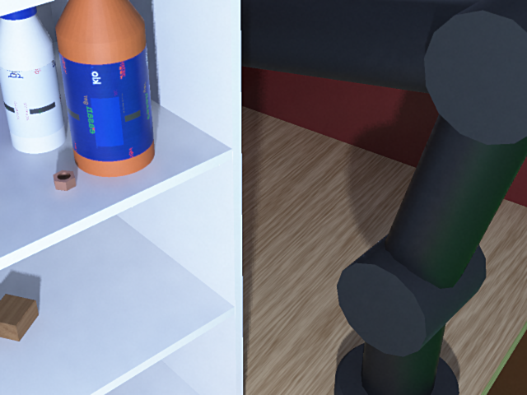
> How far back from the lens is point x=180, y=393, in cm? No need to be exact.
97
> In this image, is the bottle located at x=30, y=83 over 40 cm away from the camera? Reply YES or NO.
YES.
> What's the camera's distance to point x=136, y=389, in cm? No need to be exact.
97
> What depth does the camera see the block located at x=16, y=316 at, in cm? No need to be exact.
78
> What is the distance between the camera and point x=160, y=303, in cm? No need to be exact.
82
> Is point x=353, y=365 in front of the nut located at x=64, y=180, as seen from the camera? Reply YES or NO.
NO.
